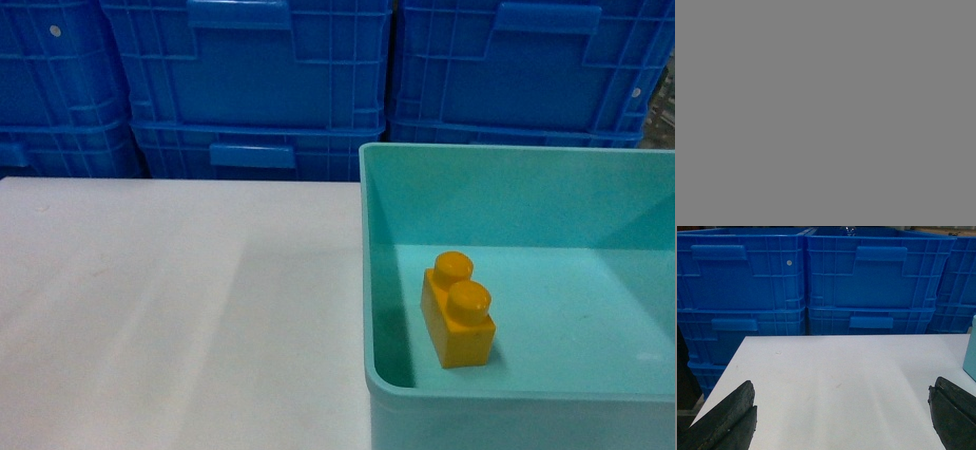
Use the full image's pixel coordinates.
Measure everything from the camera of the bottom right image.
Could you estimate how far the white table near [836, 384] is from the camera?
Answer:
Approximately 0.365m.
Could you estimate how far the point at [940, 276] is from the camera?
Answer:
Approximately 0.488m.
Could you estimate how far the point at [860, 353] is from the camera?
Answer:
Approximately 0.445m.
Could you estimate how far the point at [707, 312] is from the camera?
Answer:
Approximately 0.475m.
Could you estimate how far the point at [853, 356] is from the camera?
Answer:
Approximately 0.438m.
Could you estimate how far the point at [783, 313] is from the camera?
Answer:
Approximately 0.490m.
